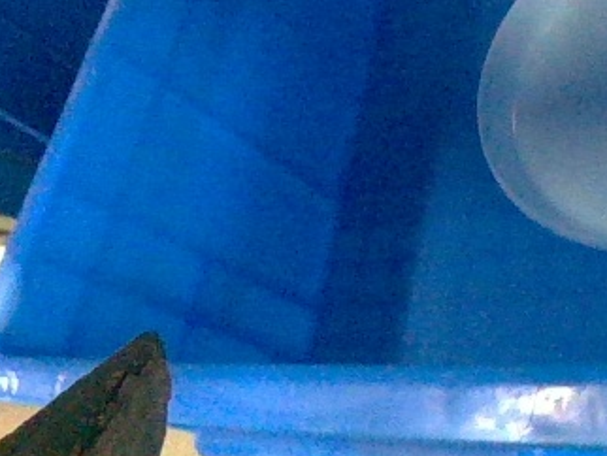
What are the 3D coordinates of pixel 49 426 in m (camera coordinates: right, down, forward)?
(-0.026, 0.021, 0.084)

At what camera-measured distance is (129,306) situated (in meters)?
0.33

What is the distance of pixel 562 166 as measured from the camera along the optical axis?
35.3 centimetres

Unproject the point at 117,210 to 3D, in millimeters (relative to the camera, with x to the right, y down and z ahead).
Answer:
(-76, -8, 330)

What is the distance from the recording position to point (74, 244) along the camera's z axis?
1.031 feet

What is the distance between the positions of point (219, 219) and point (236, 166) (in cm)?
3.0

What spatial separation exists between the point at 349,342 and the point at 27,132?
0.28 m

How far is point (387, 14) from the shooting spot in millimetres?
482

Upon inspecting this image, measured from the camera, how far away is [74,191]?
318 millimetres

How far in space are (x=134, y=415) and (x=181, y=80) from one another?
288 millimetres

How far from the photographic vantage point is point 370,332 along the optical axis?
393 millimetres

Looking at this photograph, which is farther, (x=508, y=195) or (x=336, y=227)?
(x=336, y=227)

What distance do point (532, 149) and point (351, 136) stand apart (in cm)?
12.2

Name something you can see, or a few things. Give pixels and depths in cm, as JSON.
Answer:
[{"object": "blue tray", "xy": [551, 308], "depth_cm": 33.0}]

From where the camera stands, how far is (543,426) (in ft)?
0.48

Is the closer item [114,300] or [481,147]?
[114,300]

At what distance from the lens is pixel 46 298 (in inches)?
11.95
